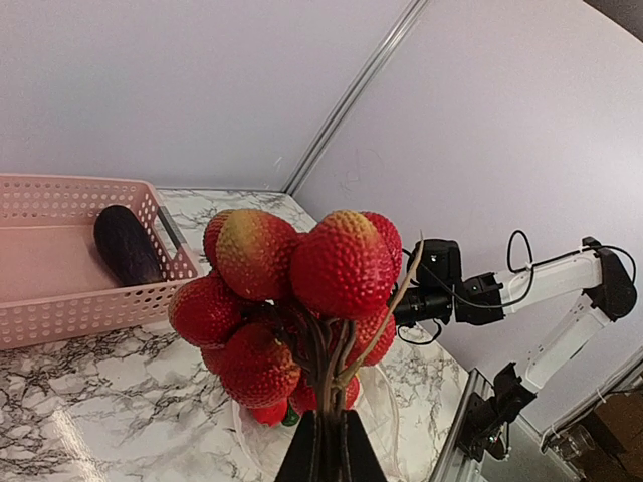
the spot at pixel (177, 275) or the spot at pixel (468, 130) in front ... spot at pixel (177, 275)
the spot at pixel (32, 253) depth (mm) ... 322
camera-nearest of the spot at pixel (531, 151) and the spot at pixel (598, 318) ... spot at pixel (598, 318)
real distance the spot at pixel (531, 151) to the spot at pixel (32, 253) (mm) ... 953
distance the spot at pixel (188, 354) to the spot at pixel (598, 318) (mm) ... 612
